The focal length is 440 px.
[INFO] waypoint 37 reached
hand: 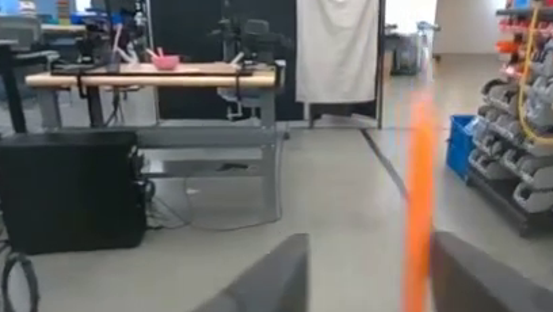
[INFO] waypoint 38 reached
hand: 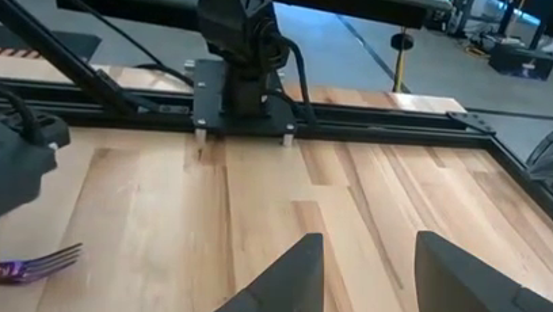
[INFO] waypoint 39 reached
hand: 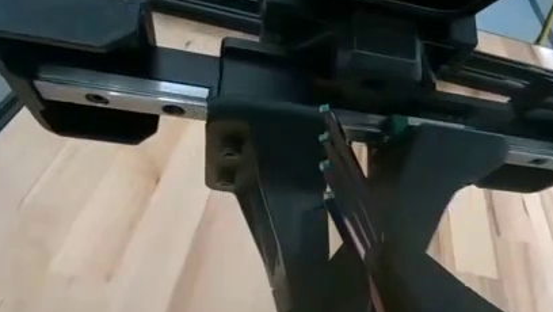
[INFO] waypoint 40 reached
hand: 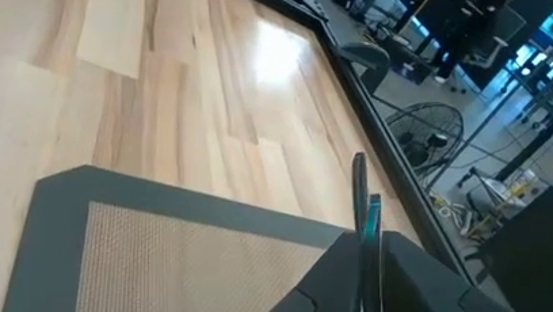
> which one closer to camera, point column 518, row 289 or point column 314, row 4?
point column 314, row 4
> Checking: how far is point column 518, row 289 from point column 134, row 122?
2.39 m
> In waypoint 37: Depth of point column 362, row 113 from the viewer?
4.98 m
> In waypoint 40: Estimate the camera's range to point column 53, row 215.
0.22 m
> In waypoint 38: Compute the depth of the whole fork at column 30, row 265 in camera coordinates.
0.35 m
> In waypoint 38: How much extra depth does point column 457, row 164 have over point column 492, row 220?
0.10 m
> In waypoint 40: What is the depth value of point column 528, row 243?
2.14 m
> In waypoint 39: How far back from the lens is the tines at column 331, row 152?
0.11 m
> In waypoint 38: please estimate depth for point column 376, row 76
3.17 m
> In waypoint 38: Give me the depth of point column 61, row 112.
0.52 m
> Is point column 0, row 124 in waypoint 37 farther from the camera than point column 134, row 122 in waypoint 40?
yes
